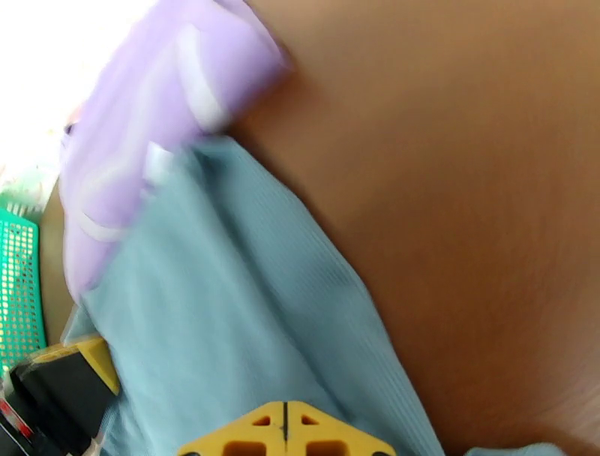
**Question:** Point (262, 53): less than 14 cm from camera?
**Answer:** Yes

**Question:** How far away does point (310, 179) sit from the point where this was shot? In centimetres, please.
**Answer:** Depth: 12.1 cm.

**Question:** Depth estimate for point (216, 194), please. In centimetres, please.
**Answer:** It's 13.3 cm away.

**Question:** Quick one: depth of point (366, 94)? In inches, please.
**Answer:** The camera is 4.3 in from point (366, 94).

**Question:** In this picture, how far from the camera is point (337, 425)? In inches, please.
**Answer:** Point (337, 425) sits about 2.9 in away.

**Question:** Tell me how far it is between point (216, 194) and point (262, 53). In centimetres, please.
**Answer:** That's roughly 6.4 cm.

